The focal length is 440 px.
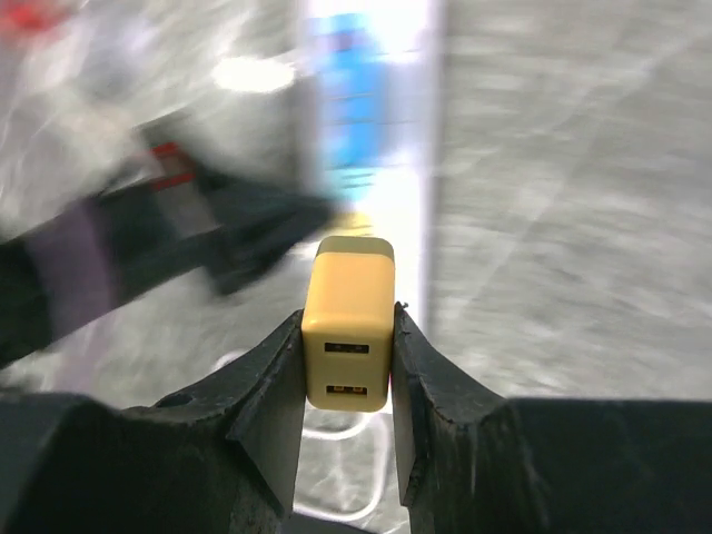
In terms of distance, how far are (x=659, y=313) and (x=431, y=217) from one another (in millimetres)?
174

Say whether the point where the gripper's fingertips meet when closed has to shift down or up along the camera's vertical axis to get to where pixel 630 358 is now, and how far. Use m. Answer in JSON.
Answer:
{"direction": "down", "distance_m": 0.051}

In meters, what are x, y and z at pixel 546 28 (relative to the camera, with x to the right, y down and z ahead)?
(0.115, -0.149, 0.273)

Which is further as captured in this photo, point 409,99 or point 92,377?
point 92,377

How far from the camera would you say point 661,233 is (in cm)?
29.1

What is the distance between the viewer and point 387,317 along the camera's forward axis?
0.124 m

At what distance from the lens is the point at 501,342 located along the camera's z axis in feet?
1.114

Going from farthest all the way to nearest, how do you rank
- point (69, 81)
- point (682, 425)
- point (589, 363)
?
point (69, 81), point (589, 363), point (682, 425)

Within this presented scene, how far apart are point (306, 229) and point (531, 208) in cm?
15.7

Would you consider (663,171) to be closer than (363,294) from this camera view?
No

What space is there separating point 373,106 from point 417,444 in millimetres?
307

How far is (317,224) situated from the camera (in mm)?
284

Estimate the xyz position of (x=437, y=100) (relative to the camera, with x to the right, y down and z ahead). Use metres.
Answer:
(0.051, -0.113, 0.300)

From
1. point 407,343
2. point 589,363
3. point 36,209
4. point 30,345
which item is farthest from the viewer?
point 36,209

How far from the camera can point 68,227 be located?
8.28 inches

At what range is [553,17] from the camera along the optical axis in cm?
27.1

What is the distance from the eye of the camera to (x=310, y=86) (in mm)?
318

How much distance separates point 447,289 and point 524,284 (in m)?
0.056

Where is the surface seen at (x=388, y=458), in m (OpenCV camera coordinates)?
(0.002, 0.014, 0.031)

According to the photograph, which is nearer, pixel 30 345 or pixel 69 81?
pixel 30 345

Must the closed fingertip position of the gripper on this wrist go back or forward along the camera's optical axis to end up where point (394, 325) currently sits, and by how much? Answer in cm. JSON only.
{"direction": "back", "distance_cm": 1.9}

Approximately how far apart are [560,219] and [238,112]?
0.823ft

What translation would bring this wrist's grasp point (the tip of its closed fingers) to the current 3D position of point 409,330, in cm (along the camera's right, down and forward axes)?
(1.8, 0.0, -2.9)

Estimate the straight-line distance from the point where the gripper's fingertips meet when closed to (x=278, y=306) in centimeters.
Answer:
23.9

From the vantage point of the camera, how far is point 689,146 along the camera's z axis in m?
0.273

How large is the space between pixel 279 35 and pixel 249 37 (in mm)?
24

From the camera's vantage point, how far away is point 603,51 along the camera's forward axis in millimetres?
269
